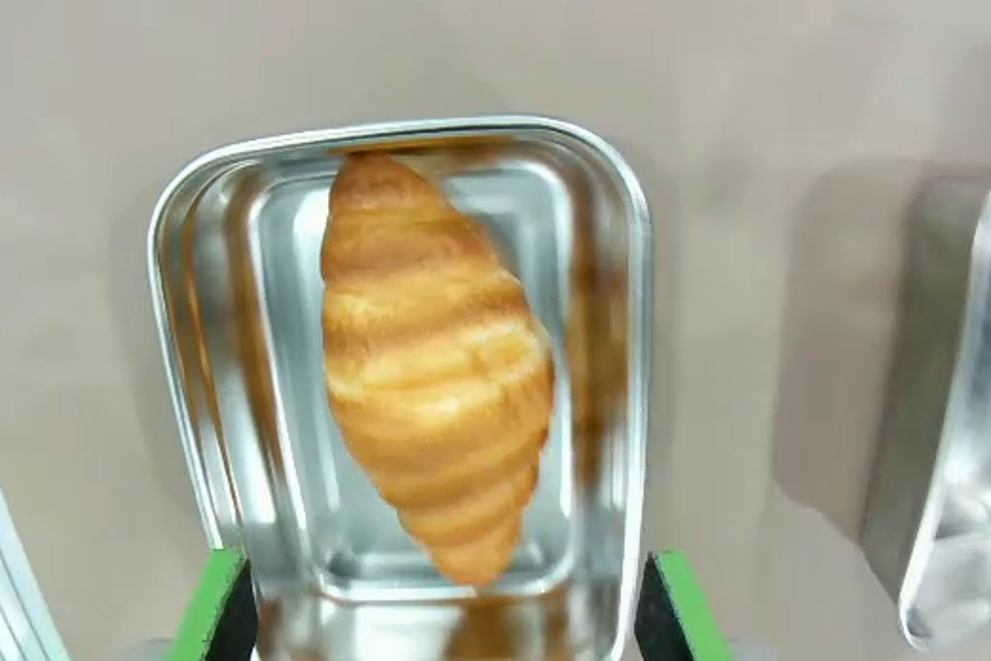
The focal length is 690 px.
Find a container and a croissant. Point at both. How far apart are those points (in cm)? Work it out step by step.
Container: pixel (177, 378), depth ≈ 17.7 cm
Croissant: pixel (435, 390), depth ≈ 18.6 cm
Gap across the image ≈ 7.0 cm
Depth gap = 18.6 − 17.7 = 0.9 cm
Distance = √(gap across the image² + depth gap²) = √(7.0² + 0.9²) = 7.1 cm
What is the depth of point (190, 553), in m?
0.266
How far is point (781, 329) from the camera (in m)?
0.223
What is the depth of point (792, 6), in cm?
18.4
